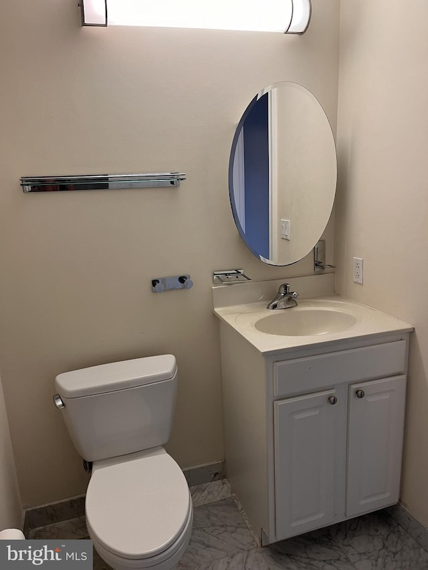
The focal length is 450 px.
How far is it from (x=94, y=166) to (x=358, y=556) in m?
1.77

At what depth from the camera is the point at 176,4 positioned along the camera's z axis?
1.60 meters

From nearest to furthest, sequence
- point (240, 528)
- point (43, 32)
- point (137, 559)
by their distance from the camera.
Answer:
point (137, 559)
point (43, 32)
point (240, 528)

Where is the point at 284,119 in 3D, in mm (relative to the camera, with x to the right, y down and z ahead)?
(290, -679, 1833)

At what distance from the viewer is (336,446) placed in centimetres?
163

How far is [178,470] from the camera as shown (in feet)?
5.14

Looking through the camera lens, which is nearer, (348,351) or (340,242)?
(348,351)

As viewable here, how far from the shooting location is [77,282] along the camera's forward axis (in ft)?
5.72

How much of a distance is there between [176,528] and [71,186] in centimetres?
121

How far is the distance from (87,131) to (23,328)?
78cm

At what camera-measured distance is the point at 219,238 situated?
6.18 ft

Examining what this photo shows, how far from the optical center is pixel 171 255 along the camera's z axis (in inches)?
72.2

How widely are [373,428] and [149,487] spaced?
2.76 feet

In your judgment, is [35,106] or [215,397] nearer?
[35,106]

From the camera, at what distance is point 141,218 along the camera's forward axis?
5.81ft

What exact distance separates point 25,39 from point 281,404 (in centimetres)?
153

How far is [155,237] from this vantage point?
180cm

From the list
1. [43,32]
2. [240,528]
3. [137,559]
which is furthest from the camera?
[240,528]

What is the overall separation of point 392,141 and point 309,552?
1.57 meters

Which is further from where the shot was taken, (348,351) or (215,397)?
(215,397)

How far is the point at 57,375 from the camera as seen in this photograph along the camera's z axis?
66.9 inches

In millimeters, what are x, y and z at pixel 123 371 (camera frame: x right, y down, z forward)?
(-344, 327, 1691)

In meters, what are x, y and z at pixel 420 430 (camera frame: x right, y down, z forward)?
(0.76, 0.53, 1.64)
